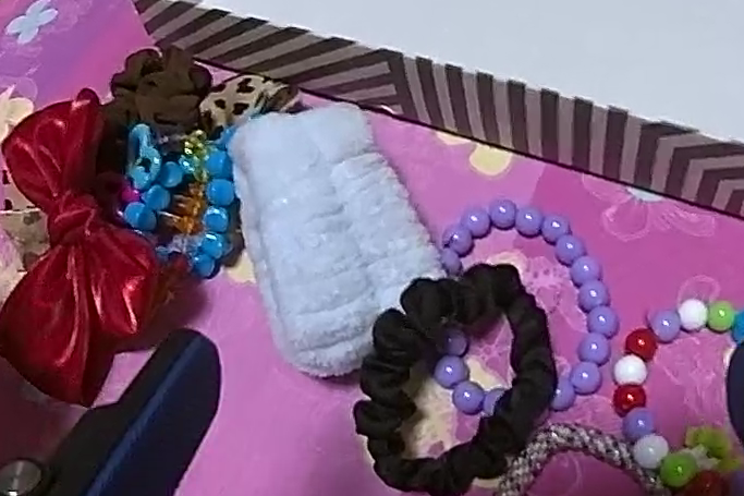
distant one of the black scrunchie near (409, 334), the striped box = striped box
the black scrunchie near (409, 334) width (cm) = 5.6
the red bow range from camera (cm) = 19.0
